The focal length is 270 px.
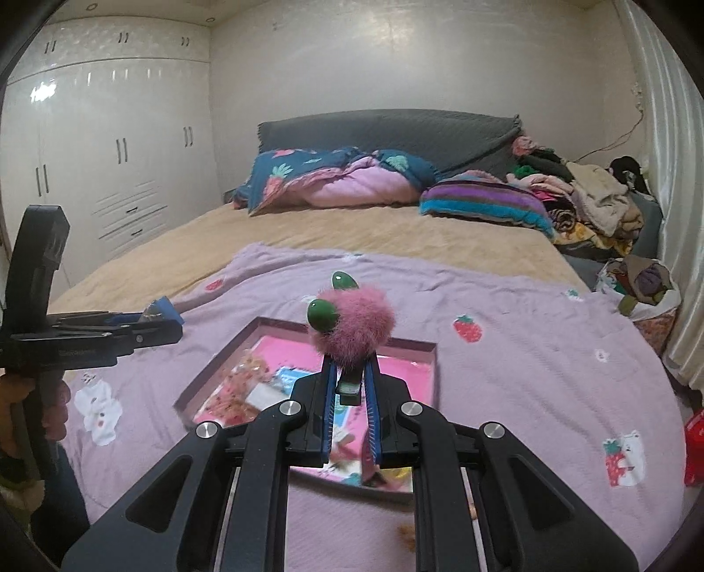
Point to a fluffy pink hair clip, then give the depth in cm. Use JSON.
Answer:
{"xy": [352, 327], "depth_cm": 11.1}

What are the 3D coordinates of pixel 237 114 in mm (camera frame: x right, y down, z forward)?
(-1141, -1779, 2156)

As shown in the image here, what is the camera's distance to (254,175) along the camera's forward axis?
1343mm

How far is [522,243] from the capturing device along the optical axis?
81.4 centimetres

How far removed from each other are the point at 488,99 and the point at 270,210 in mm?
1819

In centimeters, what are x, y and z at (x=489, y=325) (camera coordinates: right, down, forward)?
(25.1, 6.6, 43.9)

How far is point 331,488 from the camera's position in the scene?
0.218 m

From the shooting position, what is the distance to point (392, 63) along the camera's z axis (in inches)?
62.91

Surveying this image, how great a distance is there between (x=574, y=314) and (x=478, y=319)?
24.8 cm

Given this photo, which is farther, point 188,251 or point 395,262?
point 188,251

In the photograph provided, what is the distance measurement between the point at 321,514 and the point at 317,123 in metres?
2.345

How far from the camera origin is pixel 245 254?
75.5 cm

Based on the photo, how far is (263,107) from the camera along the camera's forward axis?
206.2 cm

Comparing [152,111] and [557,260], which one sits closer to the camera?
[557,260]

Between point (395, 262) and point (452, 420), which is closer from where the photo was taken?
point (452, 420)

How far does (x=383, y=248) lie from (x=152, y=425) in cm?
72.2

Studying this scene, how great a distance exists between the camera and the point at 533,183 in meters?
1.193

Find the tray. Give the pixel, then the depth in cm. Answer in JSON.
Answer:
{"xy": [216, 367], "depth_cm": 35.7}

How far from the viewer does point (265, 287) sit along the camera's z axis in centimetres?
59.3
